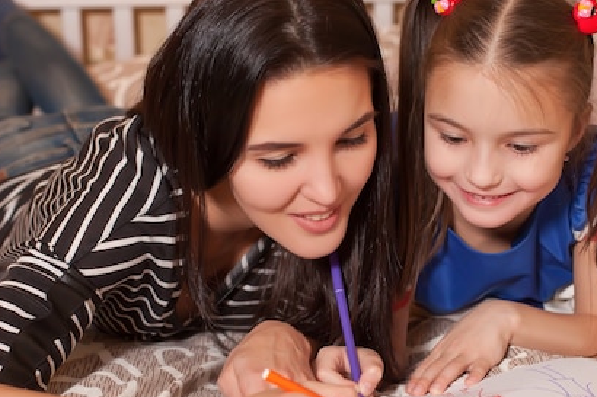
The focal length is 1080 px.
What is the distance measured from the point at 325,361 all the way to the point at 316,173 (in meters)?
0.24

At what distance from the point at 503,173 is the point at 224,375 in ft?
1.23

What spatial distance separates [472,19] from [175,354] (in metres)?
0.53

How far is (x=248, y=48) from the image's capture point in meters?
1.01

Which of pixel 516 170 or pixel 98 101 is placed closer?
pixel 516 170

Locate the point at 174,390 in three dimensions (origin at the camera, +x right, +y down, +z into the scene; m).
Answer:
(-0.14, 0.21, 1.18)

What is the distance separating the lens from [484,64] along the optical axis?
1173 millimetres

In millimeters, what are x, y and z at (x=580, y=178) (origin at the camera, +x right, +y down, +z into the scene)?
(350, -25, 1331)

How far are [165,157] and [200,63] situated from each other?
129 millimetres

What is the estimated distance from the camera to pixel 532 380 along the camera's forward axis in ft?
3.58

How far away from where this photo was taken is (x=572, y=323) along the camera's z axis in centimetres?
126

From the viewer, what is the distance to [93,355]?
1258mm

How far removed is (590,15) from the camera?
1199 millimetres

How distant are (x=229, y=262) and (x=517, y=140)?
38cm

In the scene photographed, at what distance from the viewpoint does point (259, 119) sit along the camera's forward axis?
102 centimetres

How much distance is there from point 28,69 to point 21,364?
3.76 feet

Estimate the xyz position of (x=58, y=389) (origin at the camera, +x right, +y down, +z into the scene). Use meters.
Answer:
(-0.26, 0.20, 1.16)

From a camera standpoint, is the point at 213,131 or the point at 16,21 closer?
the point at 213,131

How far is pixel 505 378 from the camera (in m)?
1.11

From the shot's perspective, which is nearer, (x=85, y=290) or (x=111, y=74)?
(x=85, y=290)

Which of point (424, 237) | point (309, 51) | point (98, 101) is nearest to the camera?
point (309, 51)

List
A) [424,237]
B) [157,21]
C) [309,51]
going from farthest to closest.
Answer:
[157,21]
[424,237]
[309,51]

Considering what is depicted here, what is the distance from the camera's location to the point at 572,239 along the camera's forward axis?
4.39 feet
